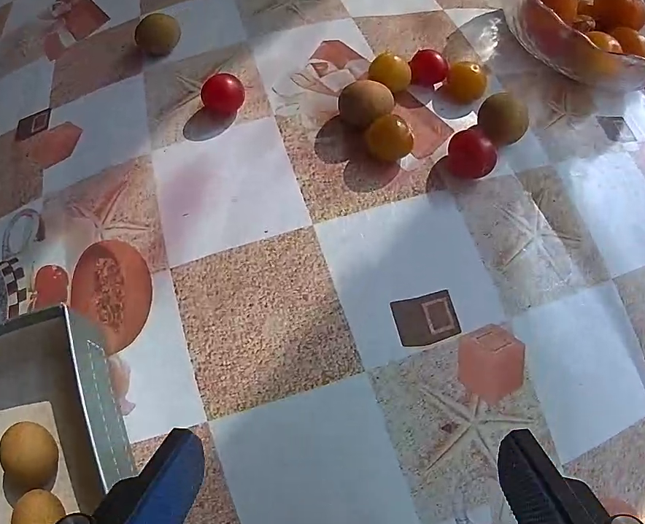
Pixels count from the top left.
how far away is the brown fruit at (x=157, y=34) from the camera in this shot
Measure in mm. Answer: Roughly 223 mm
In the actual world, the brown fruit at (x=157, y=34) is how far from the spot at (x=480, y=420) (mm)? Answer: Roughly 256 mm
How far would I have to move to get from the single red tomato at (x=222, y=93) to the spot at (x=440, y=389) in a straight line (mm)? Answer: Roughly 166 mm
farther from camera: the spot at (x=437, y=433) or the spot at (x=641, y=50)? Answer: The spot at (x=641, y=50)
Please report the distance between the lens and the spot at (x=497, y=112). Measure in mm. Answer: Roughly 196 mm
